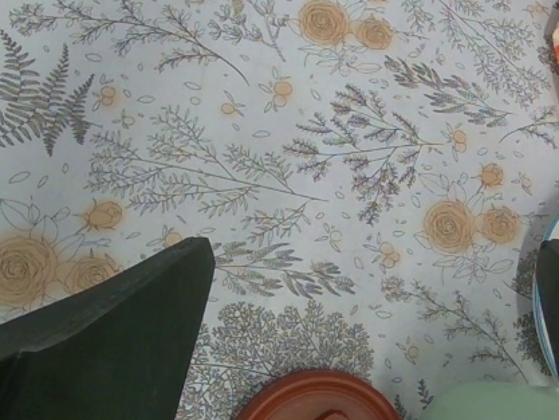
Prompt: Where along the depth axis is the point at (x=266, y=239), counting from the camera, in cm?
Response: About 39.4 cm.

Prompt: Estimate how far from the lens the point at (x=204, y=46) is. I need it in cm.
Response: About 42.0 cm.

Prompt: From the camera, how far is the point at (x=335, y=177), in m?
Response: About 0.409 m.

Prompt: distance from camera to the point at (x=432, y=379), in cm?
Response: About 38.5 cm.

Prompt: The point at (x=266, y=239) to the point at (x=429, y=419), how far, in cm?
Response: About 15.7 cm.

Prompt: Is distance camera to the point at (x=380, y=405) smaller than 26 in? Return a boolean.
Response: True

